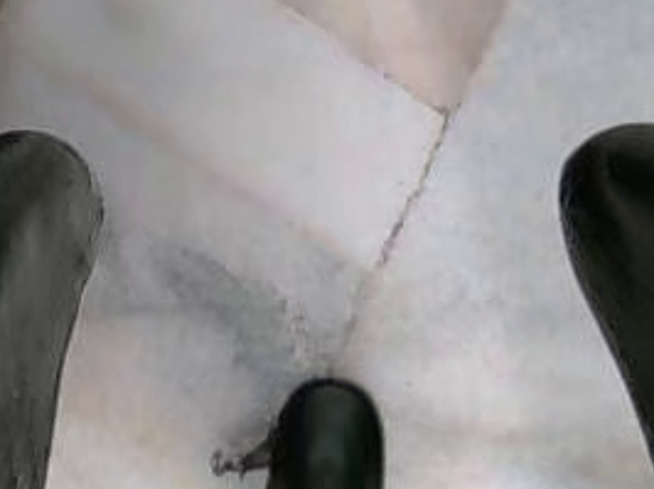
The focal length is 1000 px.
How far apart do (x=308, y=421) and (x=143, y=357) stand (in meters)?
0.112

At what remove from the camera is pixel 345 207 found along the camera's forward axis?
641mm

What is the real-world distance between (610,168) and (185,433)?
0.570 metres

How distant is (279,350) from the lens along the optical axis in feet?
2.105

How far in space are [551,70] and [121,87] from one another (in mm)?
272

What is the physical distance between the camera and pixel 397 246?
64.2 centimetres

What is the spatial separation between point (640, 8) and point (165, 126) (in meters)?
0.305

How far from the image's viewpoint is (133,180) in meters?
0.637

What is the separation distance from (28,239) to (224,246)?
22.27 inches

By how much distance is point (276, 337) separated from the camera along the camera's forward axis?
641 mm

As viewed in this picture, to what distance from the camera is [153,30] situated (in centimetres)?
63.6

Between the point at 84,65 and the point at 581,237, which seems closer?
the point at 581,237

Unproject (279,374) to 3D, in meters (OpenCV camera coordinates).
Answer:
(-0.031, 0.082, 0.642)

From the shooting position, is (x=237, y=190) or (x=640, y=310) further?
(x=237, y=190)

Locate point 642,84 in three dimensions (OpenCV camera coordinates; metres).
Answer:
(0.193, -0.100, 0.645)

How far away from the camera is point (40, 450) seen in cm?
7.4

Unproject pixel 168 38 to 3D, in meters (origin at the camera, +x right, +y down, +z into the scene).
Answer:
(-0.103, -0.135, 0.636)

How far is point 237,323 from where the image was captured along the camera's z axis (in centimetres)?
64.0

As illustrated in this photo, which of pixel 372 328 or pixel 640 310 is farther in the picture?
pixel 372 328

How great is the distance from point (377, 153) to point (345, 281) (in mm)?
83

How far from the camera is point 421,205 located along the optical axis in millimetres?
642
